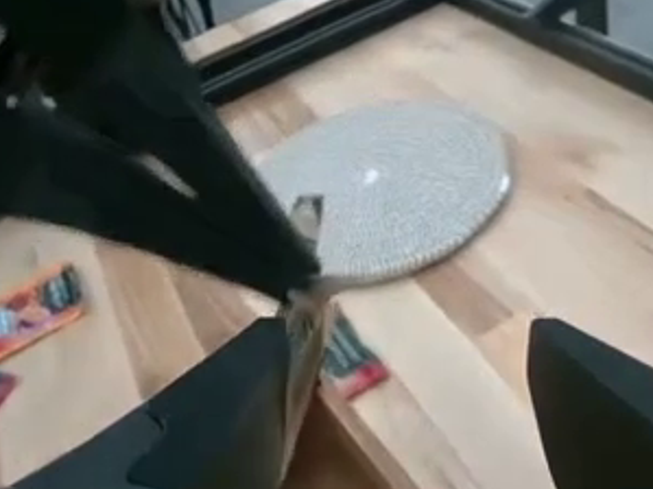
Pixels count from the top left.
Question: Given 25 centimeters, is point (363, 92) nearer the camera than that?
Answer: No.

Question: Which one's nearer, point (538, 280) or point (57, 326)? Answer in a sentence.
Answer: The closer one is point (538, 280).

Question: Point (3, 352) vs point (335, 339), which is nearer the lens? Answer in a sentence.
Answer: It looks like point (335, 339) is nearer.

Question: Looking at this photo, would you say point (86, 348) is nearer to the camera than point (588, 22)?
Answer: Yes.

